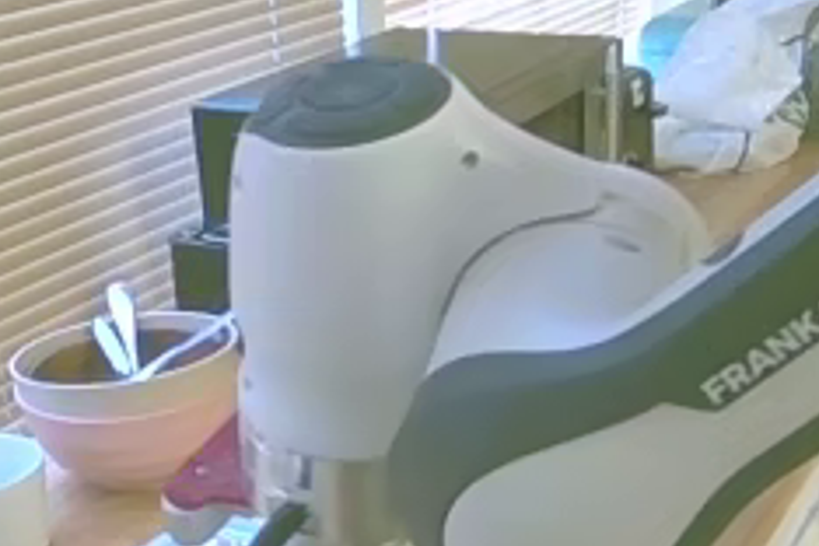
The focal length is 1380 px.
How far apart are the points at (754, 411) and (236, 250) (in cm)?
19.6
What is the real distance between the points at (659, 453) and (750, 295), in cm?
5.2
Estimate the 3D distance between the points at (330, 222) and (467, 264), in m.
0.06
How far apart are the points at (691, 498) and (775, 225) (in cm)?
8.1
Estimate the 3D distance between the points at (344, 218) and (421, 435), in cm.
8.2
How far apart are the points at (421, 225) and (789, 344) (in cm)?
14.0
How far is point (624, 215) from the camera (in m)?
0.47
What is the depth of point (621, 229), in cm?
46.4
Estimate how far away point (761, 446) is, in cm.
39.1
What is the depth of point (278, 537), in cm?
53.6
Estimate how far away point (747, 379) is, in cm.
37.7
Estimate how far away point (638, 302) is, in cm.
43.8
